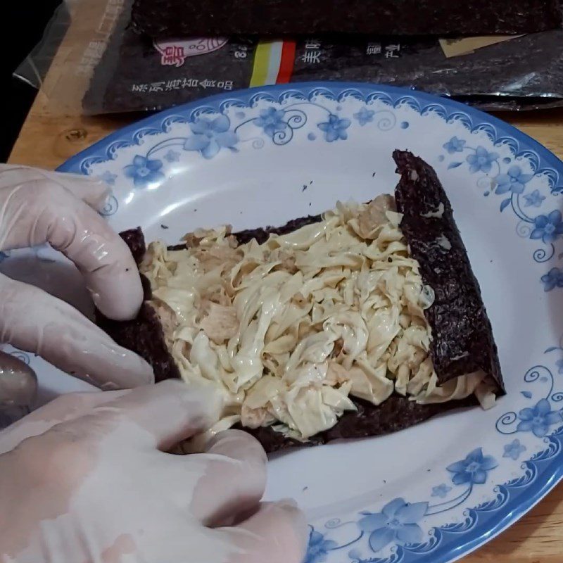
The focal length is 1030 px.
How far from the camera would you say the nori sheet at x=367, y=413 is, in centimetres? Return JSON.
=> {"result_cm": 42.9}
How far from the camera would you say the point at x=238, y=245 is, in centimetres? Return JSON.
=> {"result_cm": 48.9}
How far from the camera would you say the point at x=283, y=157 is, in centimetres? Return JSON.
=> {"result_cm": 53.1}
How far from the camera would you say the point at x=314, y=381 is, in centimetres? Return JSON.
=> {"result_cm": 43.1}
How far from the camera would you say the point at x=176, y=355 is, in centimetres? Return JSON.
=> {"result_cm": 44.5}
